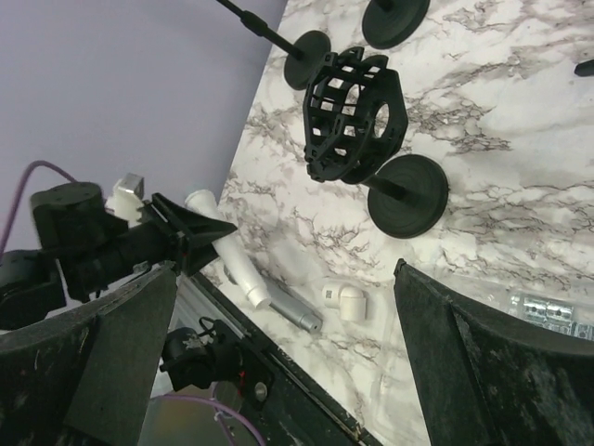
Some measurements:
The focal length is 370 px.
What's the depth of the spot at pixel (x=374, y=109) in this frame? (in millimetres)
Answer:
Maybe 315 millimetres.
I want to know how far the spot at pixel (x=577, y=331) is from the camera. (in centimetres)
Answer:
Approximately 32.2 centimetres.
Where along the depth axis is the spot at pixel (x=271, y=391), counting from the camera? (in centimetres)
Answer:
The depth is 58.9 centimetres.
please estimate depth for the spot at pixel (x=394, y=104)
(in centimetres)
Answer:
28.3 centimetres, roughly.
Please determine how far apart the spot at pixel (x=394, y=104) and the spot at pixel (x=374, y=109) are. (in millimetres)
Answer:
My estimate is 33 millimetres.
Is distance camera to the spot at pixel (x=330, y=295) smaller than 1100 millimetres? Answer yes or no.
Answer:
Yes
